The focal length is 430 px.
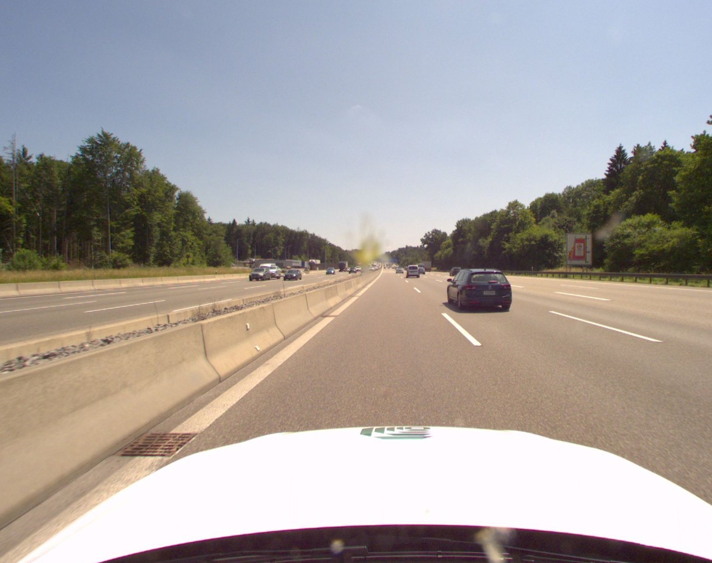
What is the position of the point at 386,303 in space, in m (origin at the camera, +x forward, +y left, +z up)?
(19.00, -1.44, -0.94)

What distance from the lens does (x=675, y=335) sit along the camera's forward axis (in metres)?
8.50

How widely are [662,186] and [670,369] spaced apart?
58.9 m

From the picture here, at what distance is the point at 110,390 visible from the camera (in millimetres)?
4136

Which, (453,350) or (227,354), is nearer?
(227,354)

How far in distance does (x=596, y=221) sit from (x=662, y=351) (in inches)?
2855

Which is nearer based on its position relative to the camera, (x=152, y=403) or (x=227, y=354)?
(x=152, y=403)

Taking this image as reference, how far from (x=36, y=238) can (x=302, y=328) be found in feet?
307

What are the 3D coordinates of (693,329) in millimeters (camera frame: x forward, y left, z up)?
(9281, -7756, -1081)

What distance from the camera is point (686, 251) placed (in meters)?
34.4

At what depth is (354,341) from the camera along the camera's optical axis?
9123 millimetres

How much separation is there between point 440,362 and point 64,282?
35320 millimetres

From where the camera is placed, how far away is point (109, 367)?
410 cm

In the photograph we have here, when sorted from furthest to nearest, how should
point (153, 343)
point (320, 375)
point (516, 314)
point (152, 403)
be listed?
point (516, 314) → point (320, 375) → point (153, 343) → point (152, 403)

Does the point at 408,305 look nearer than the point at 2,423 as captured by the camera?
No

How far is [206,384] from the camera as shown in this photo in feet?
18.5

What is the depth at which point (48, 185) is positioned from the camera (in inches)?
3202

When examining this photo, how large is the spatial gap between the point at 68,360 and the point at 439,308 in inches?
503

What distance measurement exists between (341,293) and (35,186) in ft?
267

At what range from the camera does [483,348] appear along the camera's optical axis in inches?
308

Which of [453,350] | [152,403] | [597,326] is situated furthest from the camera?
[597,326]

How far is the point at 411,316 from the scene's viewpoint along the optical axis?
13.5 m

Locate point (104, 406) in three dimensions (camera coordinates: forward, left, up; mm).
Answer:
(3978, 2157, -1065)
